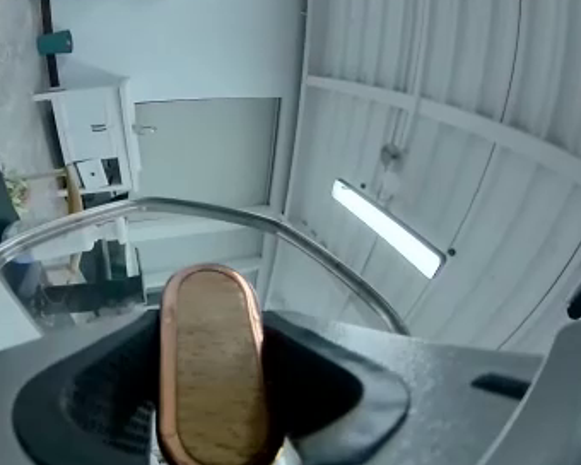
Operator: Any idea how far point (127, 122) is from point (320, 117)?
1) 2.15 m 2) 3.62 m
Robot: 1
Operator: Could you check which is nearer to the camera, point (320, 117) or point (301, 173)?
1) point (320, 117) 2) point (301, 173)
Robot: 1
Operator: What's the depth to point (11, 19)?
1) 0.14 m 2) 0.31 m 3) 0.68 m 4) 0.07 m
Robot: 3
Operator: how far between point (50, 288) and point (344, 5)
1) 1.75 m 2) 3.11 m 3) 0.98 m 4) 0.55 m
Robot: 2
